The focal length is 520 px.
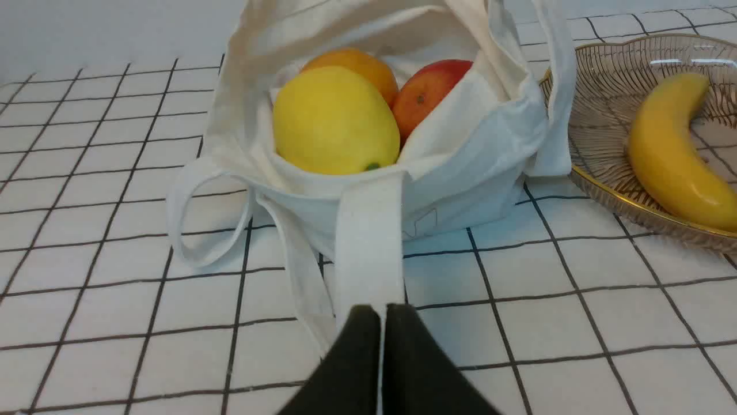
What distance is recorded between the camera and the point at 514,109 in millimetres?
251

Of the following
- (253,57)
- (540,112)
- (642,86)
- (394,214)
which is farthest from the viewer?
(642,86)

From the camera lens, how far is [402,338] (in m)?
0.097

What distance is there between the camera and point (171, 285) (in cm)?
30.6

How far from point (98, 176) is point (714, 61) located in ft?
1.570

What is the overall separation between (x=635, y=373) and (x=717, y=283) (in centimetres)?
8.6

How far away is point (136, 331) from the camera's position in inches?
11.14

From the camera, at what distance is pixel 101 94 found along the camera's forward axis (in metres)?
0.485

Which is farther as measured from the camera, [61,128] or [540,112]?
[61,128]

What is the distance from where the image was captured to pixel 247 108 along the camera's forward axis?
349mm

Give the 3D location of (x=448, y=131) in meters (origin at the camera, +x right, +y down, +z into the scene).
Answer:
(0.042, -0.044, 0.279)

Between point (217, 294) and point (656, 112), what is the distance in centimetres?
30.7

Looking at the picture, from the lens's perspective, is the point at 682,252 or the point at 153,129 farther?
the point at 153,129

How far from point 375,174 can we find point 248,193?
117 millimetres

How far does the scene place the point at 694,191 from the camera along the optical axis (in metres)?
0.310

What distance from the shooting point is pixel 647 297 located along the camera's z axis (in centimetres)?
28.6

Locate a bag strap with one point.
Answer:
(368,242)

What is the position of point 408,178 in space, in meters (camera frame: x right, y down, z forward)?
(0.018, -0.016, 0.244)
